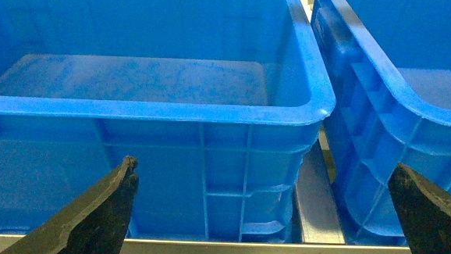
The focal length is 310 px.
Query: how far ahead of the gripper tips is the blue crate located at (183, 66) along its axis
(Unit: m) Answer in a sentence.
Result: Depth-wise, along the approach, the blue crate located at (183, 66) lies in front of the fingers by 0.387 meters.
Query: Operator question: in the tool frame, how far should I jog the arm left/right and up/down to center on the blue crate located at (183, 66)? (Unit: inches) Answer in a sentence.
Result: The alignment correction needed for the blue crate located at (183, 66) in the tool frame is 3.8 inches to the left and 5.2 inches down.
